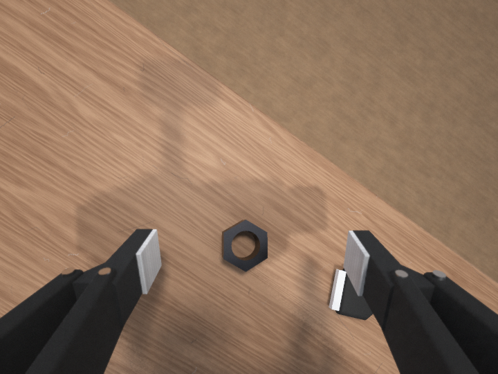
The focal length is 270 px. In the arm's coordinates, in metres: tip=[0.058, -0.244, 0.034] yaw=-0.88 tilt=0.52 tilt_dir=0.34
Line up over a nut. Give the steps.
Nut: at (256, 253)
Spot straight below the gripper: (237, 241)
Error right in the image ≈ 0.012 m
Error up in the image ≈ -0.009 m
Image right, in the arm's axes = (cos(yaw), sin(yaw)) = (cos(-0.88), sin(-0.88)) = (0.637, -0.771)
Image up, in the arm's axes = (-sin(yaw), cos(yaw)) = (0.771, 0.637)
Move = error right × image right + error up × image up = 0.012 × (0.637, -0.771) + (-0.009) × (0.771, 0.637) = (0.001, -0.015) m
Goal = tip + move = (0.058, -0.244) + (0.001, -0.015) = (0.059, -0.259) m
Length of the move = √(0.001² + (-0.015)²) = 0.015 m
Already lined up (within 0.02 m)? 0.015 < 0.02, so yes
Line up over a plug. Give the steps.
Plug: at (348, 298)
Spot straight below the gripper: (237, 241)
Error right in the image ≈ 0.085 m
Error up in the image ≈ -0.043 m
Image right, in the arm's axes = (cos(yaw), sin(yaw)) = (cos(-0.88), sin(-0.88)) = (0.637, -0.771)
Image up, in the arm's axes = (-sin(yaw), cos(yaw)) = (0.771, 0.637)
Move = error right × image right + error up × image up = 0.085 × (0.637, -0.771) + (-0.043) × (0.771, 0.637) = (0.021, -0.093) m
Goal = tip + move = (0.058, -0.244) + (0.021, -0.093) = (0.079, -0.337) m
Length of the move = √(0.021² + (-0.093)²) = 0.095 m
Already lined up (within 0.02 m)? 0.095 ≥ 0.02, so no
